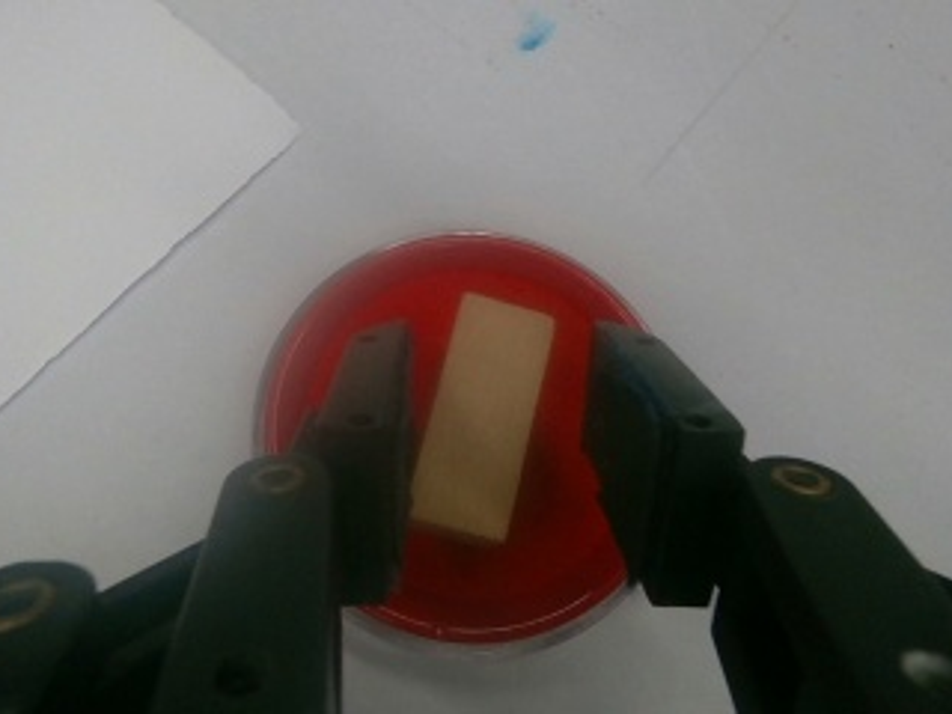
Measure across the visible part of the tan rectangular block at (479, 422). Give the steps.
Real span ≈ 3.5 cm
Edges: (454, 531), (507, 305)
Apparent span = √((507 − 454)² + (531 − 305)²) = 232 px
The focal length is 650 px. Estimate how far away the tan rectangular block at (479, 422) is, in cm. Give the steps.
Depth = focal length × real span ÷ apparent span = 650 × 3.5 ÷ 232 = 9.8 cm
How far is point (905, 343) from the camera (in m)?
0.145
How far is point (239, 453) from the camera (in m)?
0.128
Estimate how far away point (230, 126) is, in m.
0.152
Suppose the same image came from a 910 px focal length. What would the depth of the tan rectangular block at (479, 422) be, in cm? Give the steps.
Depth = focal length × real span ÷ apparent span = 910 × 3.5 ÷ 232 = 13.7 cm
